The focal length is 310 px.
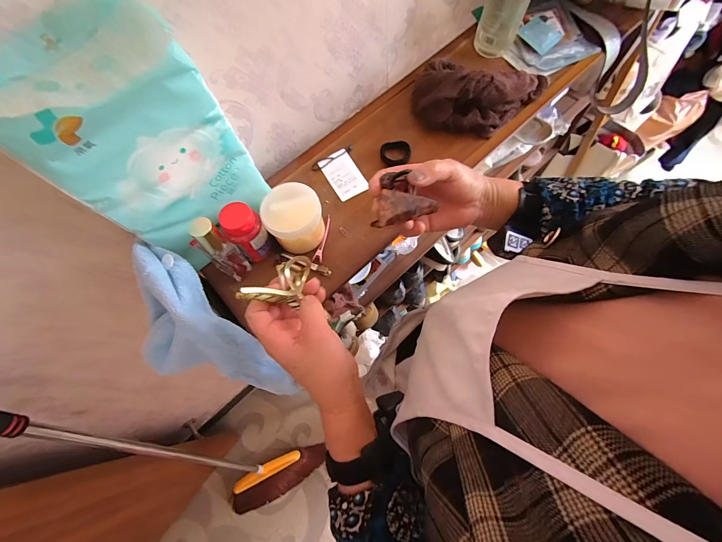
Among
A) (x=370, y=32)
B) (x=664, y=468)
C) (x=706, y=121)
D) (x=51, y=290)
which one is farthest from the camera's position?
(x=706, y=121)

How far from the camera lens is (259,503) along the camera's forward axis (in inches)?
46.14

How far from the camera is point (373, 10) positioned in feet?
1.58

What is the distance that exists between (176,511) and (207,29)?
1.40 m

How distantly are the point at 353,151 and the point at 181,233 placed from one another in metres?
0.30

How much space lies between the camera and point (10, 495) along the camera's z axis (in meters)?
0.53

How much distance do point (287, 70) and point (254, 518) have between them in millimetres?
1407

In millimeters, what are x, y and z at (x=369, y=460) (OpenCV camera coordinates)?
(8, 185, 307)

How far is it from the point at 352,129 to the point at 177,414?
1.02 metres

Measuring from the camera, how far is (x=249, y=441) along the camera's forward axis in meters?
1.25

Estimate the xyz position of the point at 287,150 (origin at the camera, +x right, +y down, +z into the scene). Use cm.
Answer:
(-13.2, -21.5, 56.1)

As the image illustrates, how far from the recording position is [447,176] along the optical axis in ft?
1.10

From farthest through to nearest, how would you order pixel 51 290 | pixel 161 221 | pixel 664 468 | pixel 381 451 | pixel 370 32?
pixel 370 32 > pixel 51 290 > pixel 161 221 > pixel 381 451 > pixel 664 468

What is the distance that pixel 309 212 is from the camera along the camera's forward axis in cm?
43.2

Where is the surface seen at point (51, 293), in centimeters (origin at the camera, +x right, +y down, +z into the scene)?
(-43.0, 3.1, 43.6)

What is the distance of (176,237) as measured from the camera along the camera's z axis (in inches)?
15.98

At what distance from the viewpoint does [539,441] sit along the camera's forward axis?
0.16 metres

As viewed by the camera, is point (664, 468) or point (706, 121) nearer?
point (664, 468)

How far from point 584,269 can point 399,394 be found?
21.7 centimetres

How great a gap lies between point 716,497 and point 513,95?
54.1 centimetres

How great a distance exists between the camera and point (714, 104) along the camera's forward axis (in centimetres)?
102.8

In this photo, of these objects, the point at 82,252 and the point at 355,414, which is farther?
the point at 82,252

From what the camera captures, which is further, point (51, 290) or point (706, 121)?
point (706, 121)
